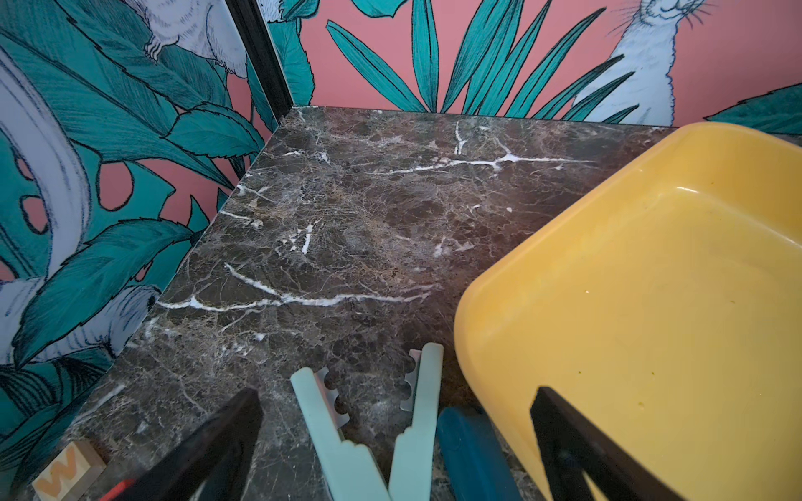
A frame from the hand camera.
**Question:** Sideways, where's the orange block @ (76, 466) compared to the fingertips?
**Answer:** Left: 231 mm

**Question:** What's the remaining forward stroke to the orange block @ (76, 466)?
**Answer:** Approximately 51 mm

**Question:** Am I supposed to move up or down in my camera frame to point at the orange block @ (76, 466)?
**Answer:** Down

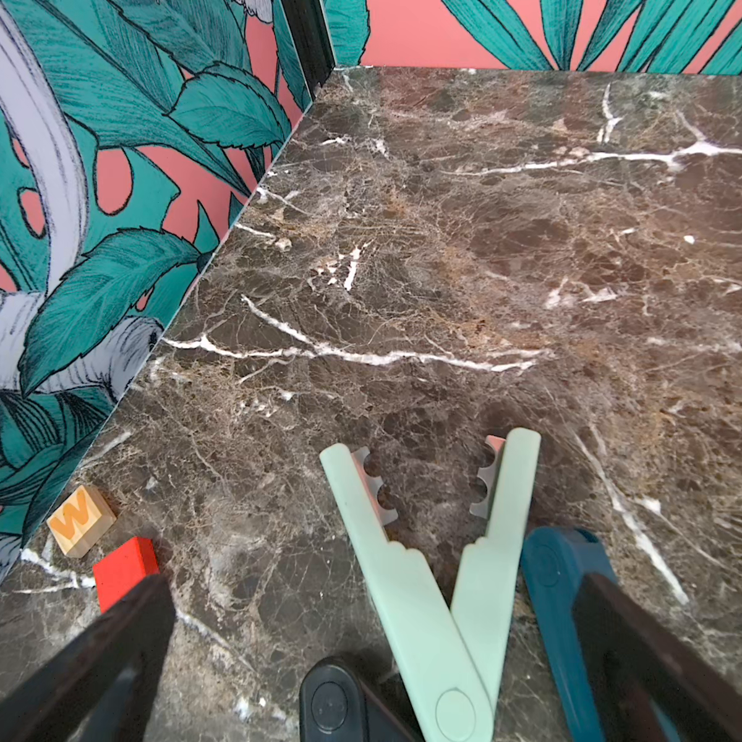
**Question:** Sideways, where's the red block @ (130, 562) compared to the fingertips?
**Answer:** Left: 139 mm

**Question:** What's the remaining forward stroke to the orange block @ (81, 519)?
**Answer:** Approximately 130 mm

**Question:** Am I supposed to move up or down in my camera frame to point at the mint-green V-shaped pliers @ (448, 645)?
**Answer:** Down

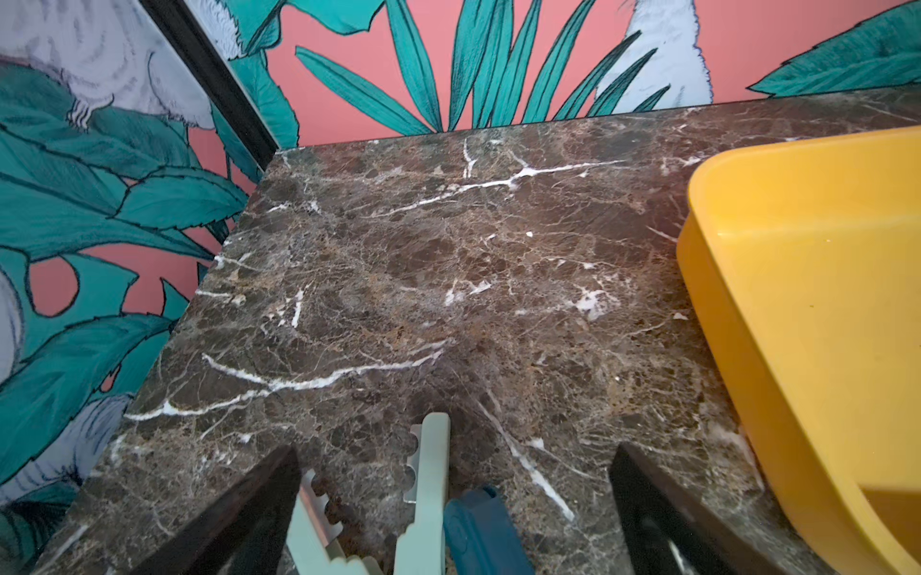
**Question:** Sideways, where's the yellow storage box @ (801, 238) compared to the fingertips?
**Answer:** Right: 279 mm

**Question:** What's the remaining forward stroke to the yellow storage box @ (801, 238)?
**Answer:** Approximately 181 mm

